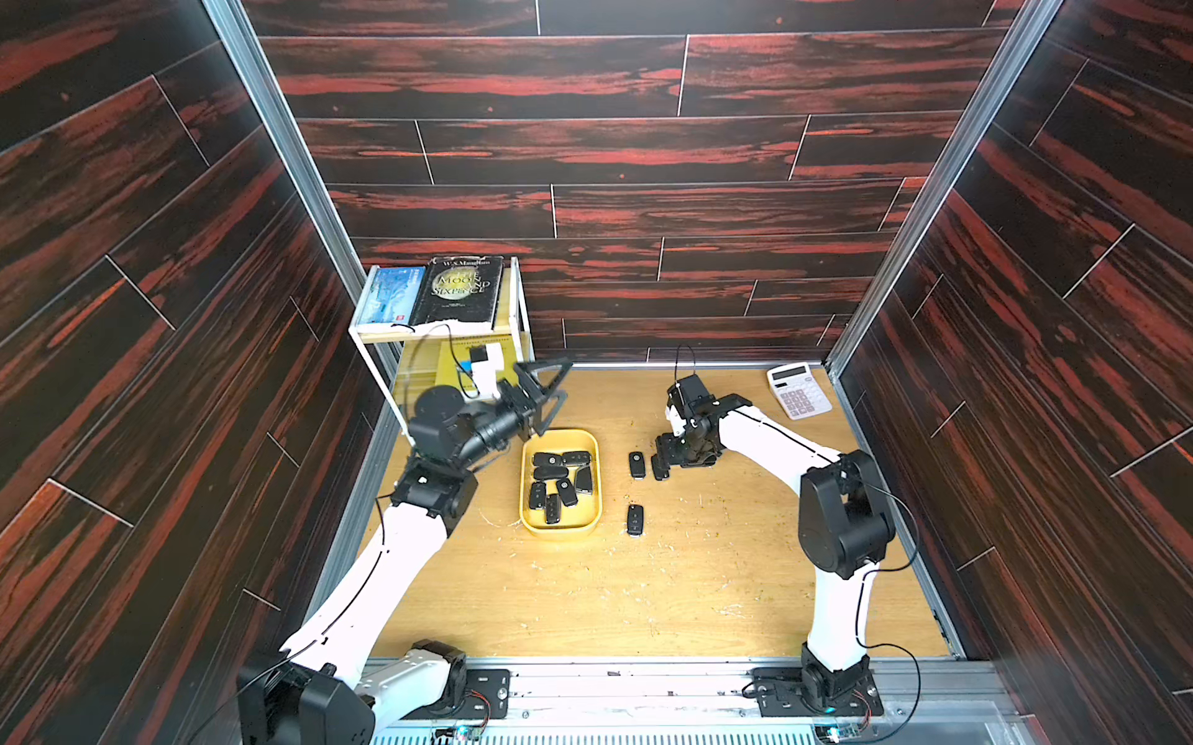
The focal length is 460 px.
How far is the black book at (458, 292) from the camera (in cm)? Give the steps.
Physical size ≈ 15.3 cm
Opposite edges: (419, 292), (498, 292)
Size in the image = 498 − 419 = 79 px
Distance = focal length × physical size / size in the image = 460 × 15.3 / 79 = 89.1 cm
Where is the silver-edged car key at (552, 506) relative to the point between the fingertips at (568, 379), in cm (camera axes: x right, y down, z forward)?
-4.9, 24.5, 28.5
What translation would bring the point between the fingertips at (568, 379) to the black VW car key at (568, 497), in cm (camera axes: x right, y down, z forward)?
-1.8, 23.1, 30.5
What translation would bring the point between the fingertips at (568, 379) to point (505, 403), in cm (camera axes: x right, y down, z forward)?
-8.1, 3.8, -5.6
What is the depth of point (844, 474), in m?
0.570
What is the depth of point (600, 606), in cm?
84.8
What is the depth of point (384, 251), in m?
0.986
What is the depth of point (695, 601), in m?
0.856
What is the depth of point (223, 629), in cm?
68.4
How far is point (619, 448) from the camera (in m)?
1.076
